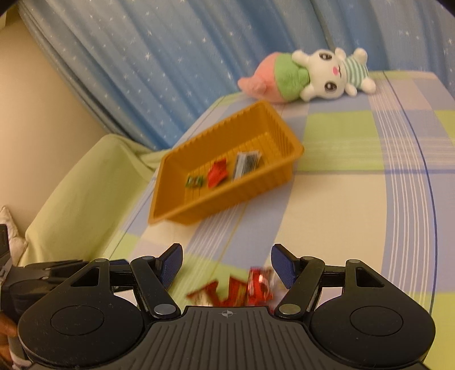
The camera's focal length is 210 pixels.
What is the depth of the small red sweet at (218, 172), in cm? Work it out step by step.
Actual size ~ 4.1 cm
Edges: (207, 174), (227, 171)
Apparent size = sqrt((227 - 207)**2 + (174 - 171)**2) = 20 px
Distance from the camera = focal length * actual size / apparent size = 210 * 4.1 / 20 = 43.0 cm
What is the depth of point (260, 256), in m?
0.278
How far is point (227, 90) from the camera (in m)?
0.814
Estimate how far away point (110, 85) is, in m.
1.061
